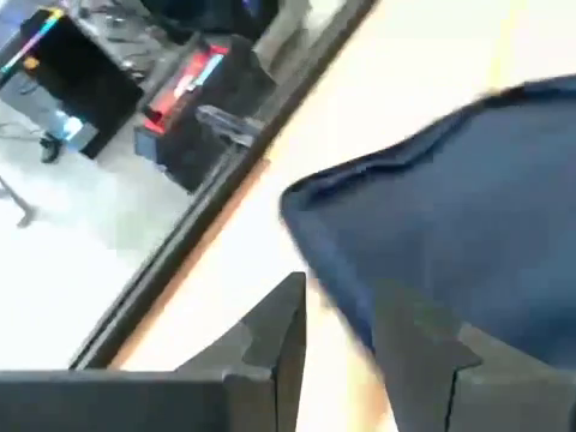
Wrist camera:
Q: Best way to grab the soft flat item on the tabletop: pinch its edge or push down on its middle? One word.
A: Pinch
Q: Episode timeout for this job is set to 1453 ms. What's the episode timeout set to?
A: 1453 ms
Q: Left/right offset of the fabric at (515, 205) with respect to the end effector? (Unit: inches)
A: right 4.9
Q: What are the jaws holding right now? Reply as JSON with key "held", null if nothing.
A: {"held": null}
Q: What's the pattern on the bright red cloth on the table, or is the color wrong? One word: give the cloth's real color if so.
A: Navy
Q: How far does the TCP still need to travel forward to reach the level of the fabric at (515, 205)? (Unit: inches) Just the number.
A: 5.4
